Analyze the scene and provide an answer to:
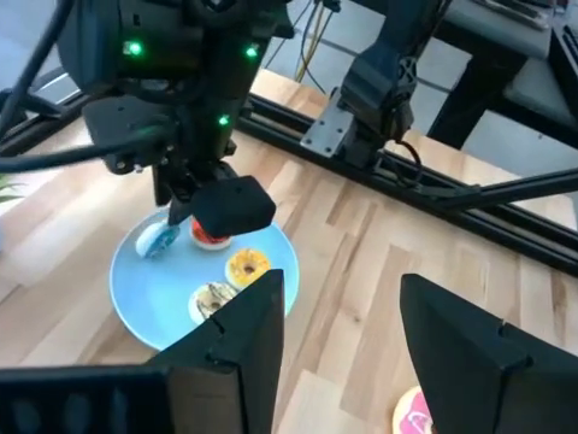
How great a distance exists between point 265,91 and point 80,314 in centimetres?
44.3

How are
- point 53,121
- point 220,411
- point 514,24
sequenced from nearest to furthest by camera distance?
point 220,411 → point 53,121 → point 514,24

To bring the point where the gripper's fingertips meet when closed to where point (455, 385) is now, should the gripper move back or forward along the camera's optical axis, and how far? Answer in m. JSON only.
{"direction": "back", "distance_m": 0.033}

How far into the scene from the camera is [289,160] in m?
0.559

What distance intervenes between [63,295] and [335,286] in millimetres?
272

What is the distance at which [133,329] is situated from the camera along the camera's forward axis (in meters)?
0.357

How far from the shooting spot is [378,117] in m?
0.465

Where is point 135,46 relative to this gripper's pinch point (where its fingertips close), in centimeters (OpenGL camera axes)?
(-9.8, 11.1, -10.4)

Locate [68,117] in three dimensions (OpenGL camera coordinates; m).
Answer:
(-0.286, 0.129, -0.523)

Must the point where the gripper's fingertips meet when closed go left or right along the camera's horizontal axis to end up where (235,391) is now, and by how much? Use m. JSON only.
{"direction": "left", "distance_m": 0.025}

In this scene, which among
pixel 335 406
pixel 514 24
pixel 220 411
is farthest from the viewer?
pixel 514 24

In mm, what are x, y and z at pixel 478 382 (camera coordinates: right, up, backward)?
(34, -30, -67)

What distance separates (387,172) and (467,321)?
50.9 centimetres

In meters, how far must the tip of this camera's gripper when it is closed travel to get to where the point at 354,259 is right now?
0.364

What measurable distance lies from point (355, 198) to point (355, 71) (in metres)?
0.165

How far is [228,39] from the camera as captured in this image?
9.70 inches

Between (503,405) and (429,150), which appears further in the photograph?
(429,150)

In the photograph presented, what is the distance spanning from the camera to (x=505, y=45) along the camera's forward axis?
2.238 ft

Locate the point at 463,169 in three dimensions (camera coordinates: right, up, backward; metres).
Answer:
(0.286, 0.078, -0.624)

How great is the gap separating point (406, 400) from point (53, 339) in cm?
32.0

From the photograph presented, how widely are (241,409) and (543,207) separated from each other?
0.676m

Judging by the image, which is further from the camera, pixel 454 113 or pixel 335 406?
pixel 454 113

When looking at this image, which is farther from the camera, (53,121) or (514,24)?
(514,24)

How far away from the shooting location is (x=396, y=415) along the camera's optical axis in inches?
13.47

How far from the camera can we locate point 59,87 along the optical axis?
0.532 metres

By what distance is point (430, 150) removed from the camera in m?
0.639

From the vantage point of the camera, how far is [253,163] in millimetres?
543
